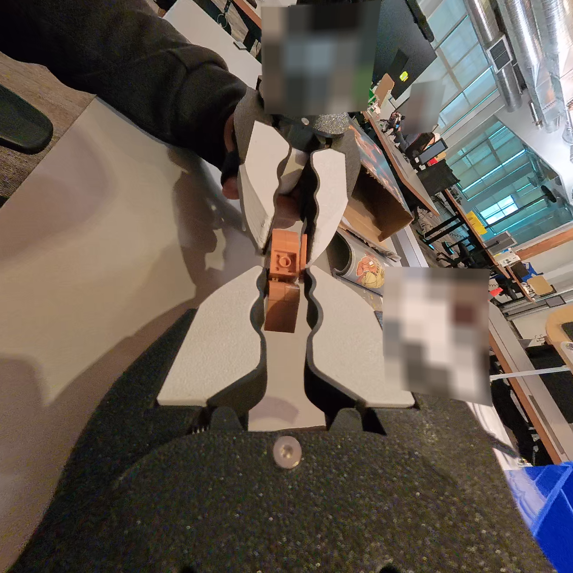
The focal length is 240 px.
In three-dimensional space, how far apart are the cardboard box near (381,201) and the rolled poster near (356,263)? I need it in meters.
around 0.331 m
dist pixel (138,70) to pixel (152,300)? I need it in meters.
around 0.207 m
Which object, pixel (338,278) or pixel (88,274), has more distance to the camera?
pixel (338,278)
